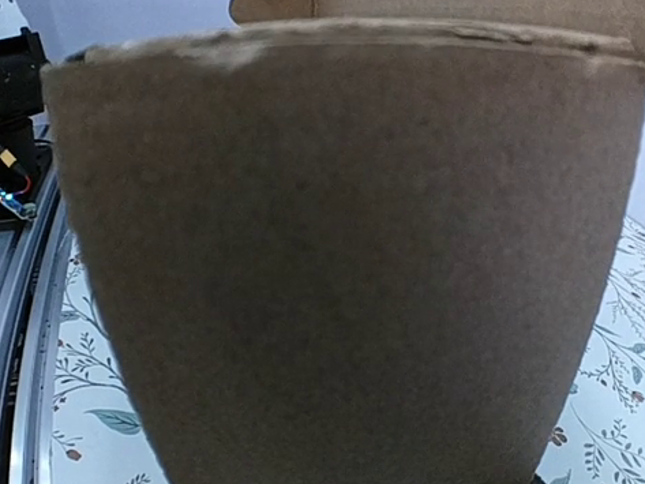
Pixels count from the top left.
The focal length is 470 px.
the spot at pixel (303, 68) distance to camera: 0.037 m
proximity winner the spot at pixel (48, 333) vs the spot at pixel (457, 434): The spot at pixel (457, 434)
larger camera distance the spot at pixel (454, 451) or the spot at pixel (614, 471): The spot at pixel (614, 471)
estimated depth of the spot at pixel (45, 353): 0.258 m
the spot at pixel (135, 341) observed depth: 0.046 m
